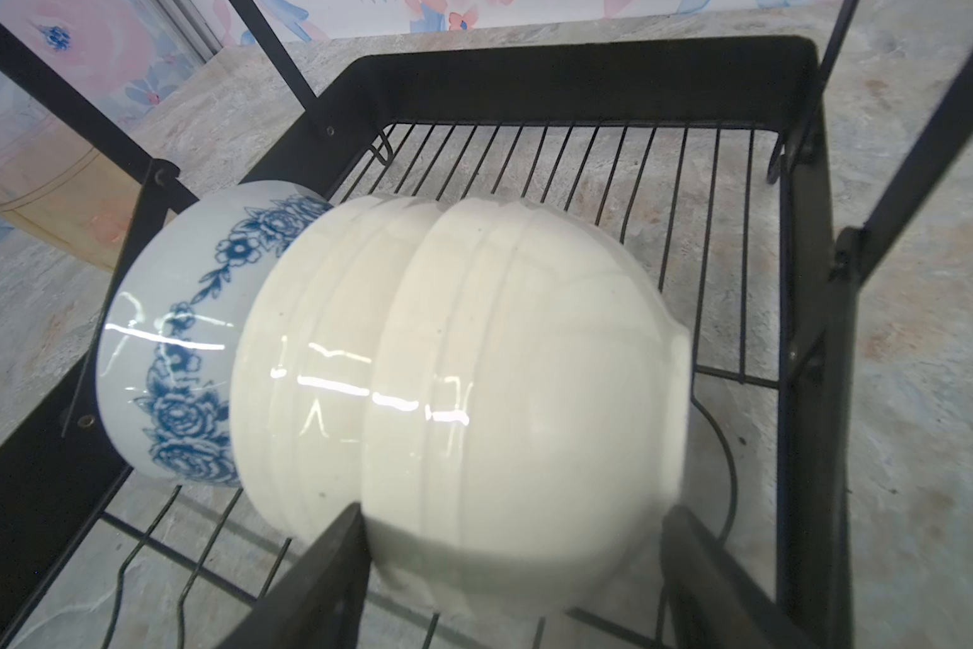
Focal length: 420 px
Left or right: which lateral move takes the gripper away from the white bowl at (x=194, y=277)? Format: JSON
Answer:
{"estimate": "right"}
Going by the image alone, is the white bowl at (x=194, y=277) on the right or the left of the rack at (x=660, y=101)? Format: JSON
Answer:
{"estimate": "left"}
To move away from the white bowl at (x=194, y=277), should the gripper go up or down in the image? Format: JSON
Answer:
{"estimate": "down"}
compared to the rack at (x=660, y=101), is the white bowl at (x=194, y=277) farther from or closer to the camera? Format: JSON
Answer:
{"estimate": "closer"}
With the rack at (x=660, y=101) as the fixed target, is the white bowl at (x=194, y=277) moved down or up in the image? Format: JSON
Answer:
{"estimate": "up"}
